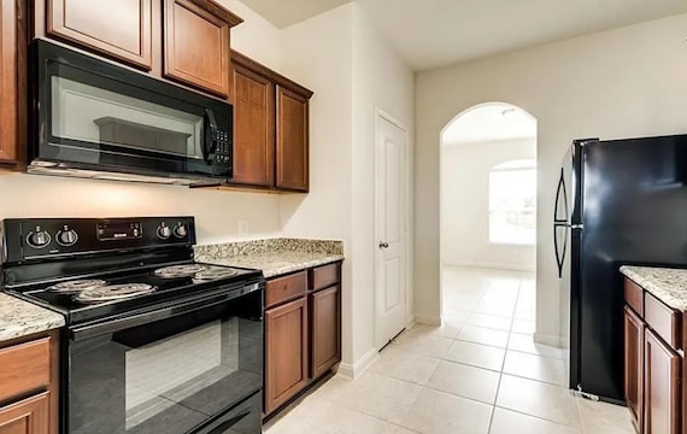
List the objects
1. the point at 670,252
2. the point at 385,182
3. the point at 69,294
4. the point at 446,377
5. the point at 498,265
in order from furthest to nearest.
the point at 498,265 → the point at 385,182 → the point at 446,377 → the point at 670,252 → the point at 69,294

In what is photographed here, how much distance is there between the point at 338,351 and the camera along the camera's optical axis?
8.28 ft

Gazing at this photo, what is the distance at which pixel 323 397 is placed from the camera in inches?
88.6

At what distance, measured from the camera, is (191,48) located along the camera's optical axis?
178 centimetres

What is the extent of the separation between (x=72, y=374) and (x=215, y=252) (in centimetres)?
125

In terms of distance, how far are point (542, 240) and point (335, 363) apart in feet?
6.88

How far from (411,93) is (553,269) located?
2212 millimetres

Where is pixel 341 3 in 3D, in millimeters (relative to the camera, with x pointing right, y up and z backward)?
(-10, 1562, -2563)

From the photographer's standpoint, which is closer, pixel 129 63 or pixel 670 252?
pixel 129 63

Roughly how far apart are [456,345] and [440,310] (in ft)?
1.96

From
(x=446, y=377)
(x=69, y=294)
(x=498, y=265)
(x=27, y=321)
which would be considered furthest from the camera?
(x=498, y=265)

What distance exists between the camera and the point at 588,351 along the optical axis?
2125mm

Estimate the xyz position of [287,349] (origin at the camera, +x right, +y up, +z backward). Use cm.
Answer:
(-33, -79, -206)

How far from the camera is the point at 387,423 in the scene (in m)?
1.95

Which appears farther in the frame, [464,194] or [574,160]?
[464,194]

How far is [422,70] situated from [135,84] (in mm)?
2927

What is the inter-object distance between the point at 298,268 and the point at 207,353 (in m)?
0.71

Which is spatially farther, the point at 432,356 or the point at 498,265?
the point at 498,265

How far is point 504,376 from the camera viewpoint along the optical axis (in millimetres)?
2477

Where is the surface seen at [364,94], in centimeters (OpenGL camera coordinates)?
(17, 95, -269)

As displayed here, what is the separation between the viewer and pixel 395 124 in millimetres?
3265

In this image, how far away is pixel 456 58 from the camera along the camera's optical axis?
3390 millimetres

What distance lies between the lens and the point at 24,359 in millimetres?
1032
